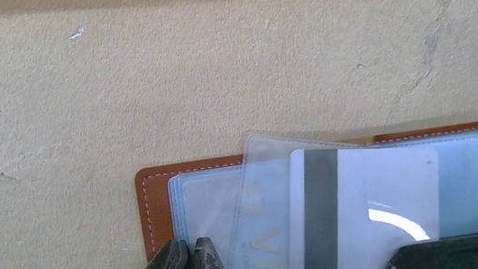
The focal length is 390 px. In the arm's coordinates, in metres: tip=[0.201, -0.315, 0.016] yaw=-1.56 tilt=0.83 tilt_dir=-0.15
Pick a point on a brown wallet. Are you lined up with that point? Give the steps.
Brown wallet: pixel (152, 176)
Spot straight below the gripper: (187, 243)
Offset right in the image ≈ -0.014 m
Offset up in the image ≈ 0.027 m
Image right, in the arm's axes = (cos(yaw), sin(yaw)) = (cos(-1.56), sin(-1.56)) = (0.011, -1.000)
Image up, in the arm's axes = (-sin(yaw), cos(yaw)) = (1.000, 0.011)
Move = offset right × image right + offset up × image up = -0.014 × (0.011, -1.000) + 0.027 × (1.000, 0.011) = (0.027, 0.014) m
Goal = tip + move = (0.201, -0.315) + (0.027, 0.014) = (0.228, -0.301) m
Distance to move = √(0.027² + 0.014²) = 0.030 m
Lined up (within 0.02 m)? 0.030 ≥ 0.02, so no
